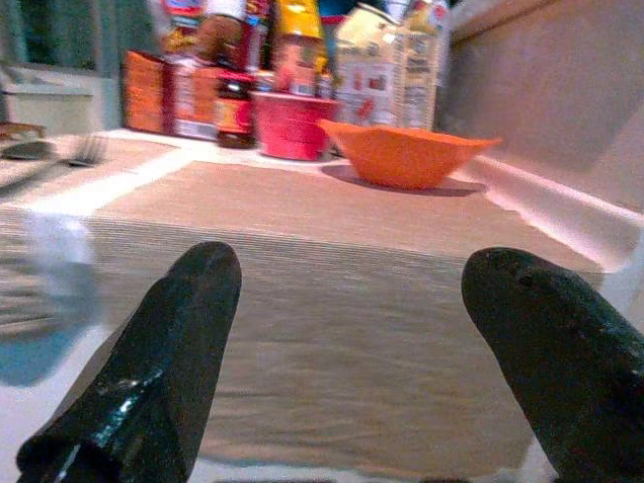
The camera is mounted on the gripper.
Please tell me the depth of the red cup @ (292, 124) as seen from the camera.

532 mm

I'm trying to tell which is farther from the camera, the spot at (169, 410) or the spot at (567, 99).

the spot at (567, 99)

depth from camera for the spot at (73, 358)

317 mm

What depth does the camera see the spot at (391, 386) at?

297 mm

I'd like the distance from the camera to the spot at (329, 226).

286 mm

